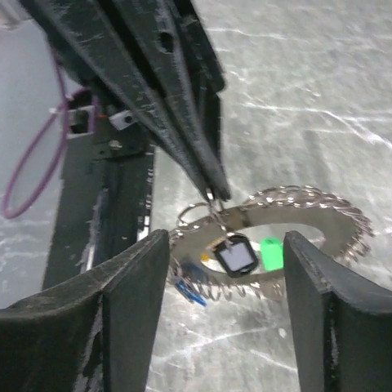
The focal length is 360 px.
From the wrist camera view, how far is the black key @ (235, 256) from the fingertips in cm? Digits only.
5.1

